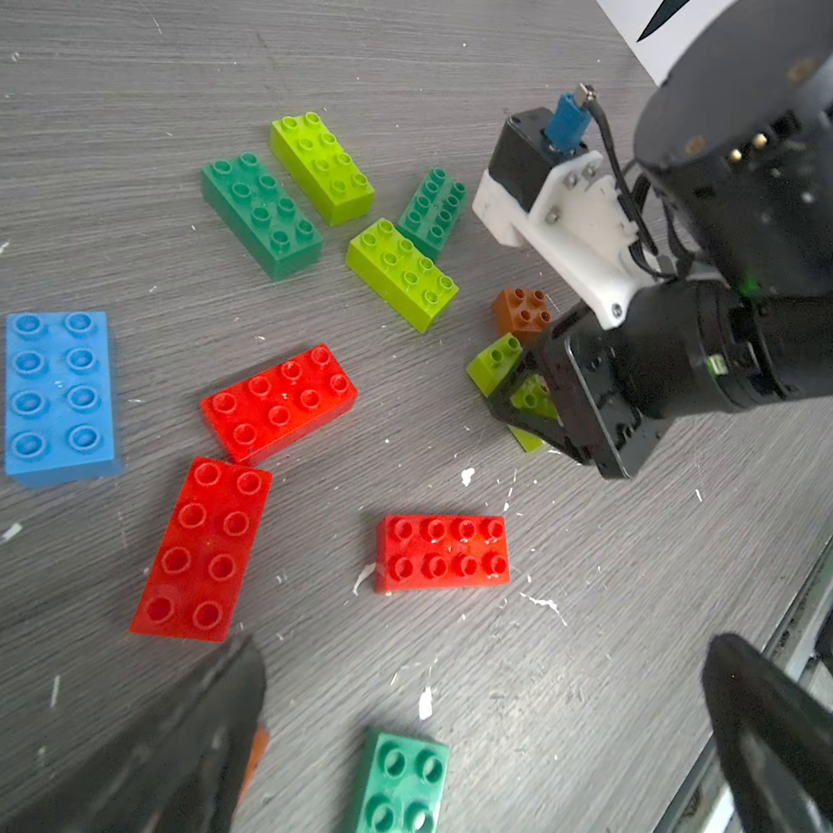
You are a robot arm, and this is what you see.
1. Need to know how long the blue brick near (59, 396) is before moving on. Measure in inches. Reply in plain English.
At its longest, the blue brick near (59, 396) measures roughly 2.6 in.
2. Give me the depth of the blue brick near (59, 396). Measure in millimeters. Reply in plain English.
The blue brick near (59, 396) is at a depth of 181 mm.
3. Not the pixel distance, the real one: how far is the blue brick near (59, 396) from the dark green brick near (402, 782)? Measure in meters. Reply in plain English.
The distance from the blue brick near (59, 396) to the dark green brick near (402, 782) is 0.194 m.
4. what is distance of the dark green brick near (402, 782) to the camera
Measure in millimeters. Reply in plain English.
Along the camera's viewing axis, the dark green brick near (402, 782) is 181 mm out.
